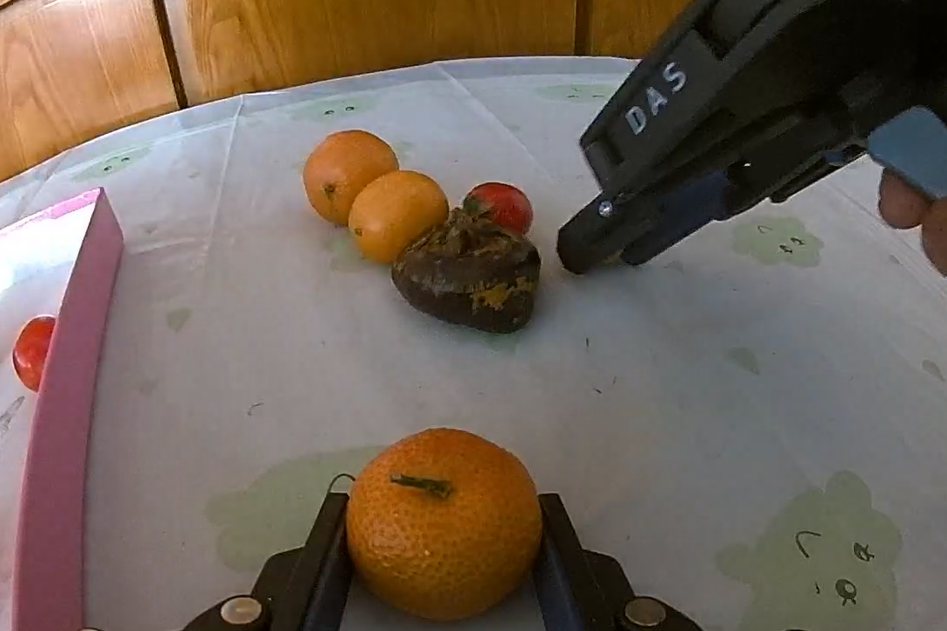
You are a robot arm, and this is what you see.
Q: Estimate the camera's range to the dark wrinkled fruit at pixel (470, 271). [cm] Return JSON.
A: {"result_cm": 16.3}
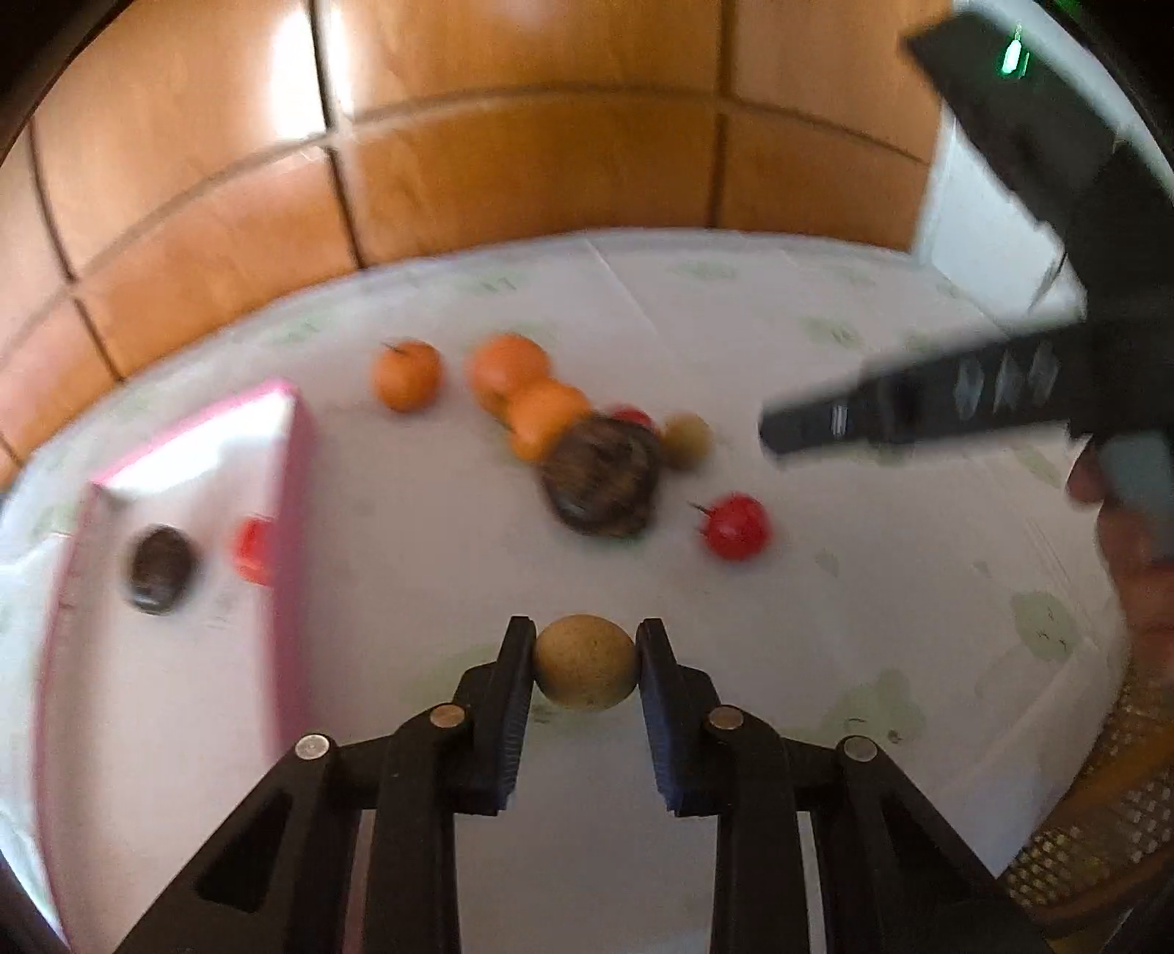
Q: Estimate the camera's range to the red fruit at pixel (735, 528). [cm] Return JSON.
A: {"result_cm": 16.4}
